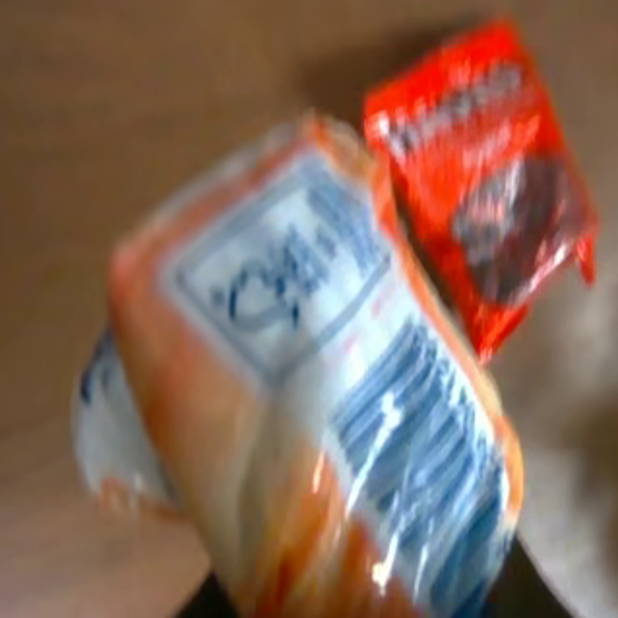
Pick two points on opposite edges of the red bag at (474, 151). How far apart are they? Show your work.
Actual size ≈ 13.4 cm
Edge pixels: (428, 58), (541, 284)
Apparent size = √((541 − 428)² + (284 − 58)²) = 253 px
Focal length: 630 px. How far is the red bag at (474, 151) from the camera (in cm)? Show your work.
Distance = focal length × actual size ÷ apparent size = 630 × 13.4 ÷ 253 = 33.4 cm
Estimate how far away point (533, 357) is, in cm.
38.6
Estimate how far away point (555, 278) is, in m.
0.384
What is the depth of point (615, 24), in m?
0.377
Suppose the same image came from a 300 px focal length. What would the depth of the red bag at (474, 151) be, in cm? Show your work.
Distance = focal length × actual size ÷ apparent size = 300 × 13.4 ÷ 253 = 15.9 cm
